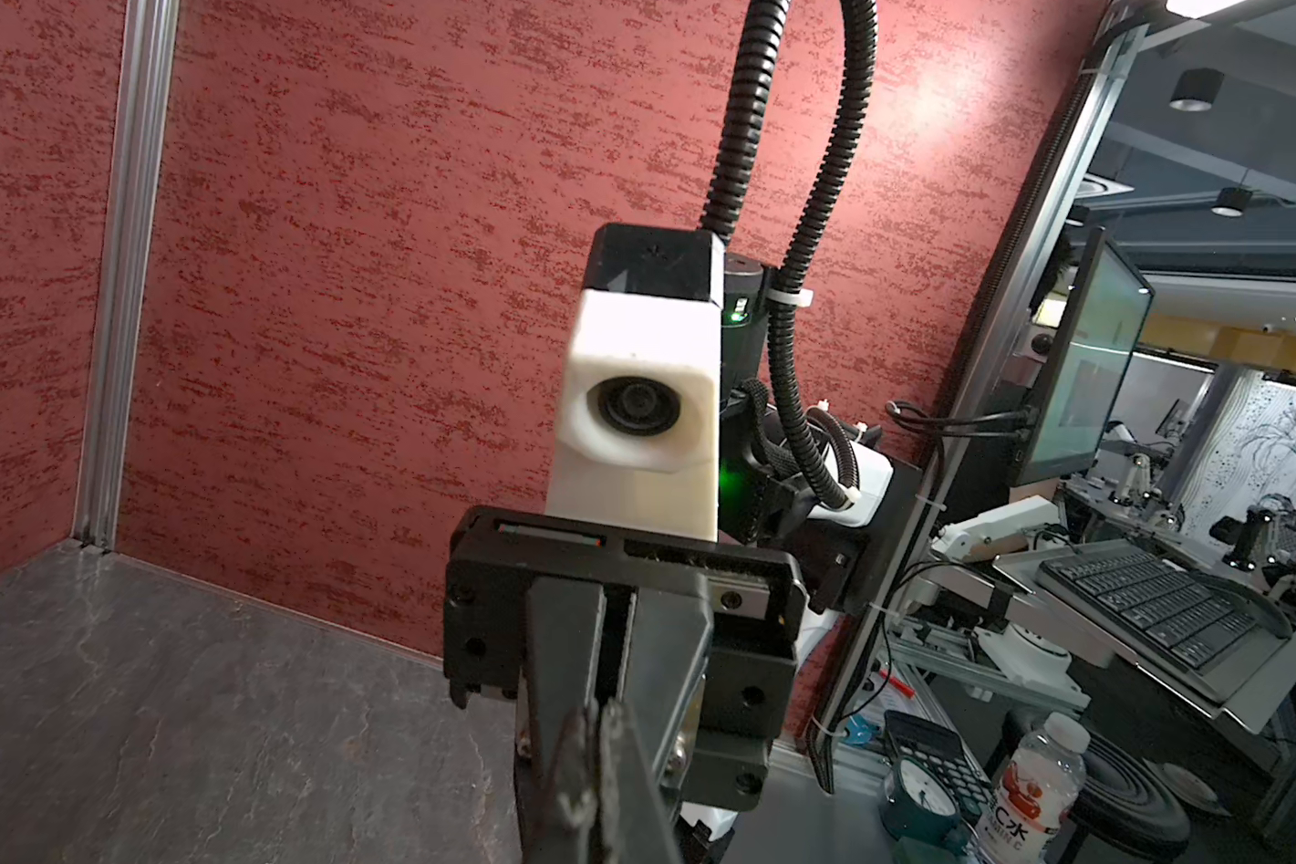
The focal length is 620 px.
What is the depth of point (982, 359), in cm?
71.5
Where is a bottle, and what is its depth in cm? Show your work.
Position in the image: (1040, 781)
Edge pixels: (994, 862), (1074, 719)
Size in pixels = √((1074 − 994)² + (862 − 719)²) = 164 px
Real size ≈ 17.9 cm
Depth = focal length × real size / size in pixels = 620 × 17.9 / 164 = 67.7 cm
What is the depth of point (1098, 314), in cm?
59.5
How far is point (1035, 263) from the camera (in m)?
0.690
